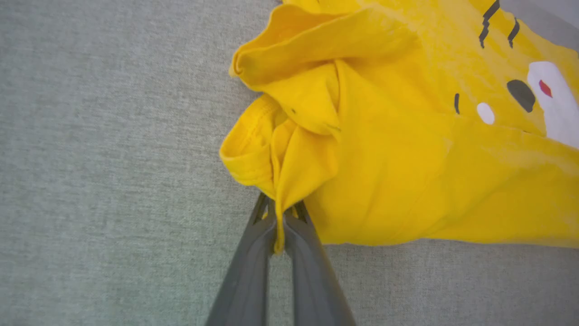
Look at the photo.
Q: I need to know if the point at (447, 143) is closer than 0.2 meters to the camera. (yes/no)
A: Yes
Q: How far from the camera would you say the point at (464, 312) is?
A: 0.133 meters
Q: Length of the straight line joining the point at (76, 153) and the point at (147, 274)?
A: 0.065 meters
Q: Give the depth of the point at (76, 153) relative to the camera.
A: 0.100 meters
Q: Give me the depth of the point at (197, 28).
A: 0.129 meters
